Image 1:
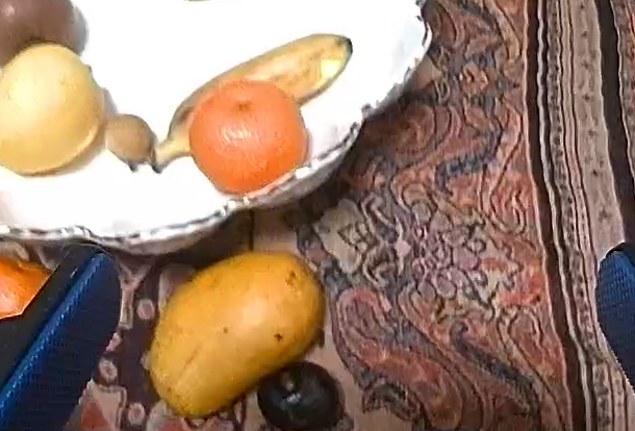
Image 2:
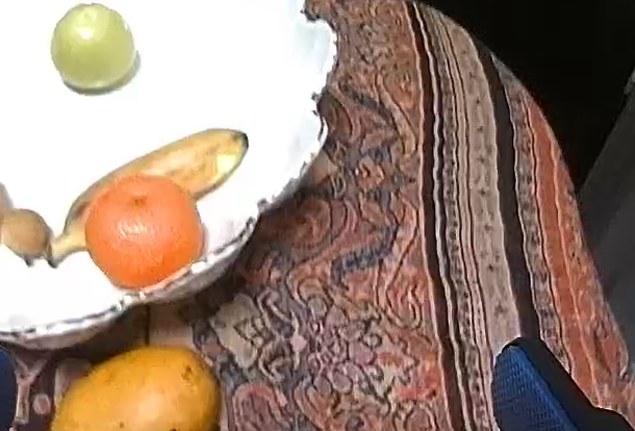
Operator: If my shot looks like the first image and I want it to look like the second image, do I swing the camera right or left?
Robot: right
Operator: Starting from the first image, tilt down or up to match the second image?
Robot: up
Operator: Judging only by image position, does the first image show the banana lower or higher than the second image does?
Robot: higher
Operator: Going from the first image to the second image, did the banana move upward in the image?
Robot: no
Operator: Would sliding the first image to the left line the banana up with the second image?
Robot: yes
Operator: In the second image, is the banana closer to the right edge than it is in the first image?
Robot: no
